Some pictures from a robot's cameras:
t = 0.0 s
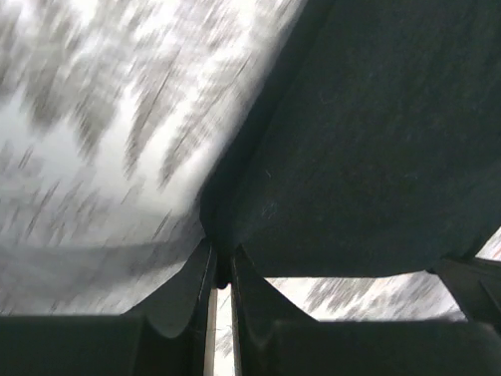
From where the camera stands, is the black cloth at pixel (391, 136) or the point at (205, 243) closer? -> The point at (205, 243)
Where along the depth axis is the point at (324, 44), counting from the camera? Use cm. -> 12.5 centimeters
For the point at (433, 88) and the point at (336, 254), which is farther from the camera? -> The point at (336, 254)
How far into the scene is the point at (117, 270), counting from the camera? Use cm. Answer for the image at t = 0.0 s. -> 12.9 centimeters
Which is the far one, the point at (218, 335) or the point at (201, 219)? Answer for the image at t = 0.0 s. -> The point at (218, 335)
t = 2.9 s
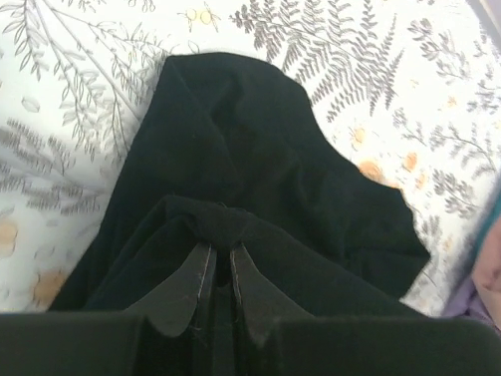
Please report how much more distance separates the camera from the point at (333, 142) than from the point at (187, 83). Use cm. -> 7.7 centimeters
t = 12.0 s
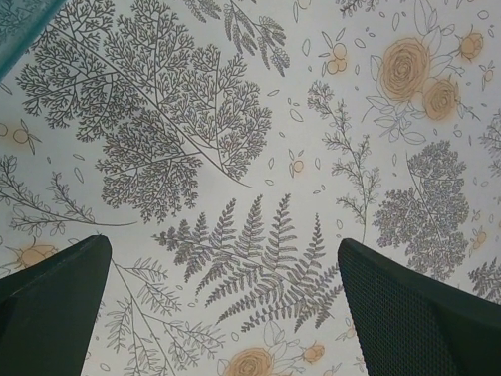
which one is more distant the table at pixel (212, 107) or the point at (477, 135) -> The point at (477, 135)
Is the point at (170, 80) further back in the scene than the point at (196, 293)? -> No
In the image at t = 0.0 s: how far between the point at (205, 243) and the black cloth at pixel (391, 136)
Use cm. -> 9.5 centimeters
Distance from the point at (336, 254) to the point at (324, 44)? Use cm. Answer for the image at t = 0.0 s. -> 11.8 centimeters
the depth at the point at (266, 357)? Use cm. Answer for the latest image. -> 29.3 centimeters
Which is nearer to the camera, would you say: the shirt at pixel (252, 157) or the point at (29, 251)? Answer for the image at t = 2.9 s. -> The point at (29, 251)
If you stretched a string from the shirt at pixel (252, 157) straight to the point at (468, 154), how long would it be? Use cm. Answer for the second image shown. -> 26.6 centimeters
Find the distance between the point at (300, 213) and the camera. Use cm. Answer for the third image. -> 26.3 centimeters
